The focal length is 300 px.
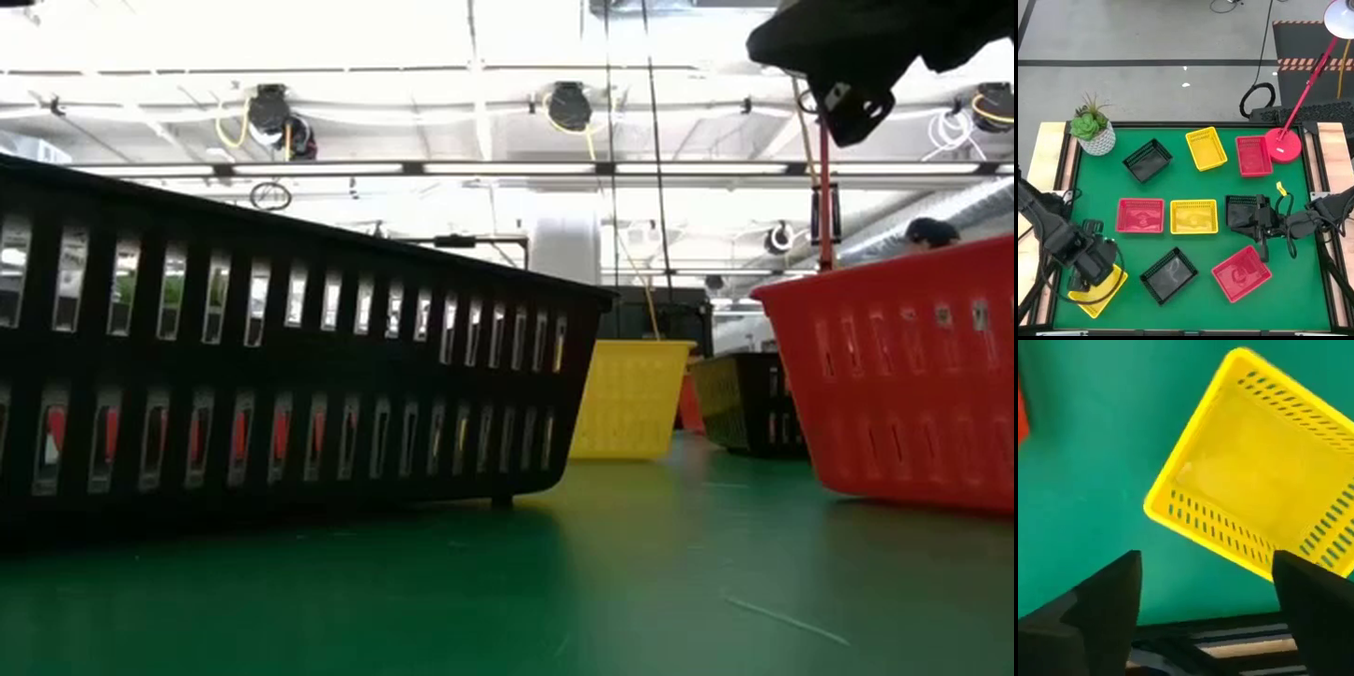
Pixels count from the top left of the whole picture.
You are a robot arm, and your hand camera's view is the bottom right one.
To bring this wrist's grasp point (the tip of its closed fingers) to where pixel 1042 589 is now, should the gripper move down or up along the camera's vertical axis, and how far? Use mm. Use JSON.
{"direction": "down", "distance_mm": 61}

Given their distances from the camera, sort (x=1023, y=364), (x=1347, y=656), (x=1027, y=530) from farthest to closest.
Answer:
(x=1027, y=530), (x=1023, y=364), (x=1347, y=656)

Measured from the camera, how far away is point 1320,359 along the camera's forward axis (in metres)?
0.241

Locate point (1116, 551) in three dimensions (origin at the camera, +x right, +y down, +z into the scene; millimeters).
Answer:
(-67, 42, 288)

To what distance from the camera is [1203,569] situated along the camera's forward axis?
0.302m

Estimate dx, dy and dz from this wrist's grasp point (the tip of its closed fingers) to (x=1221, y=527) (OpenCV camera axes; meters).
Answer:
(0.023, -0.003, 0.156)

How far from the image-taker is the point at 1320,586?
0.245 ft

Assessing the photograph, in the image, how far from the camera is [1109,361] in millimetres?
231

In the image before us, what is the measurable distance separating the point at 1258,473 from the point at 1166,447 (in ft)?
0.280

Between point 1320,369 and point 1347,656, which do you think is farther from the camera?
point 1320,369

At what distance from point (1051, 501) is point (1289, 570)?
0.764 ft

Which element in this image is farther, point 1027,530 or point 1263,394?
point 1027,530

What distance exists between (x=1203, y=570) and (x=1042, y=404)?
0.676 feet

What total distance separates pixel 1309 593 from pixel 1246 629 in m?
0.263

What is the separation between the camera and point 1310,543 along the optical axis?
296 millimetres

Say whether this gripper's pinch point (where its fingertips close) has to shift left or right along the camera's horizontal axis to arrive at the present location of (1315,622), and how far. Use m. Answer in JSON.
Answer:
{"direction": "right", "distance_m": 0.025}

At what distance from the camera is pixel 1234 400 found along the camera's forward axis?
24.8 cm

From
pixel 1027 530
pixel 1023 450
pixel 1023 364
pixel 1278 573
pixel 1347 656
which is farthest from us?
pixel 1027 530

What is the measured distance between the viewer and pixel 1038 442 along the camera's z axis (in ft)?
0.812

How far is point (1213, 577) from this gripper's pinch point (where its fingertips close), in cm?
20.4

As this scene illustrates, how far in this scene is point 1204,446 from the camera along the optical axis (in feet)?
0.852

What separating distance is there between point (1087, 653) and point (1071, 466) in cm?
22.2

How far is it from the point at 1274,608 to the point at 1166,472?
0.208 meters

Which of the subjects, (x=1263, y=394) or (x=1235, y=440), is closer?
(x=1263, y=394)

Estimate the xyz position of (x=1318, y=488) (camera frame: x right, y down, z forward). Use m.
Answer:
(0.123, -0.018, 0.281)

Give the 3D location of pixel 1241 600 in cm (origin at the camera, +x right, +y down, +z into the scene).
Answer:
(5.8, 9.7, 31.8)

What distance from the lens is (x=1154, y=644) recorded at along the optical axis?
0.320m
